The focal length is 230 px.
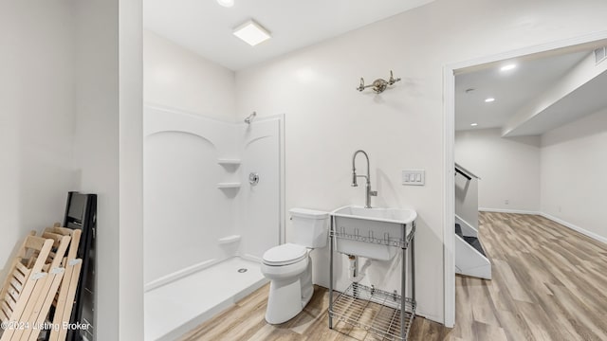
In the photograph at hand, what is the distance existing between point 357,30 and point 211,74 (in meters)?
1.74

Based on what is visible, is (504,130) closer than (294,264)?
No

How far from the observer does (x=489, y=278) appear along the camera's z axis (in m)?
2.45

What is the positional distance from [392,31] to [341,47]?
1.54 ft

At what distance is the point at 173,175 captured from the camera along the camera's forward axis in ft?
7.82

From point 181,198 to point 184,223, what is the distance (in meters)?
0.27

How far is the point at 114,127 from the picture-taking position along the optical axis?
4.01 ft

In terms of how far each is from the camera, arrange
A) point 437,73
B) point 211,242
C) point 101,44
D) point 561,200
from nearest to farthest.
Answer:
point 101,44, point 437,73, point 211,242, point 561,200

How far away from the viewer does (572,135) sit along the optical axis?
469 cm

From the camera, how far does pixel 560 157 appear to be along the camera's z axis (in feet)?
16.8

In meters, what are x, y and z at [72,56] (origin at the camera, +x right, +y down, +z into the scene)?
(-1.63, -0.81, 1.59)

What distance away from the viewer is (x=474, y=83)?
3.24 meters

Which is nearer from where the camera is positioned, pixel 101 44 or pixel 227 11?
pixel 101 44

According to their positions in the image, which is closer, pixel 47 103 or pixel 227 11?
pixel 47 103

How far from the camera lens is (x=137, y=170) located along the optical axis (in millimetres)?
1252

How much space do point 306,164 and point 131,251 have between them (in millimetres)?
1634

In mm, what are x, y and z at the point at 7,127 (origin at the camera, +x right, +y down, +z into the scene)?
(-1757, -256, 1335)

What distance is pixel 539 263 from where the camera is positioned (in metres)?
2.83

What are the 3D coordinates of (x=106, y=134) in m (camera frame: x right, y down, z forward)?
(-1.12, -0.20, 1.28)

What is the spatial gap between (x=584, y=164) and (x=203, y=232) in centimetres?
687

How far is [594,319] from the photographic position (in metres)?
1.76

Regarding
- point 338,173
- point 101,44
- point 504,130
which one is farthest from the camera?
point 504,130

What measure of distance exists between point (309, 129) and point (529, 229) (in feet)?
17.1
